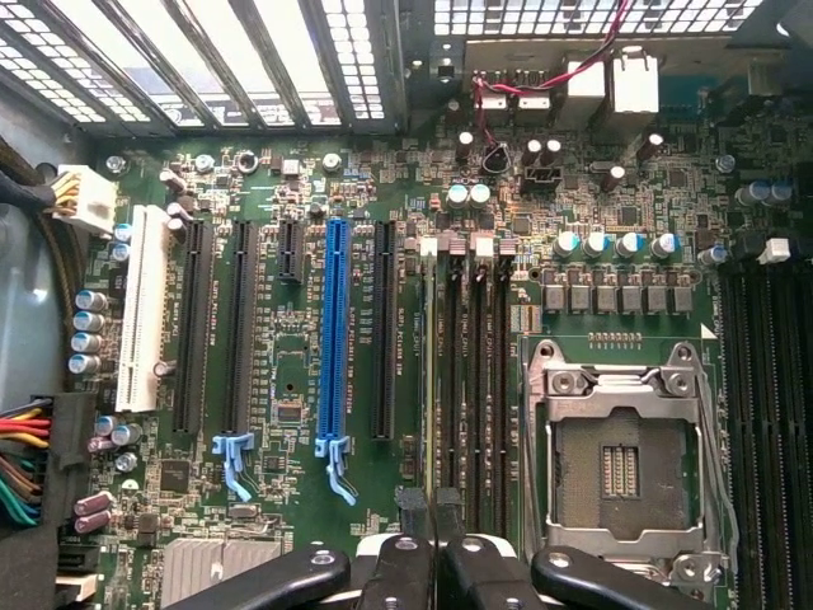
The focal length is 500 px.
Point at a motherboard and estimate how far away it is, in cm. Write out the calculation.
Location: (343, 323)
Edges: (71, 363), (725, 362)
Apparent size = sqrt((725 - 71)**2 + (363 - 362)**2) = 654 px
Physical size ~ 27.2 cm
Distance from the camera = focal length * physical size / apparent size = 500 * 27.2 / 654 = 20.8 cm
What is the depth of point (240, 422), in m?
0.20
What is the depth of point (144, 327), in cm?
20.7
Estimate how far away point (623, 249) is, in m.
0.21
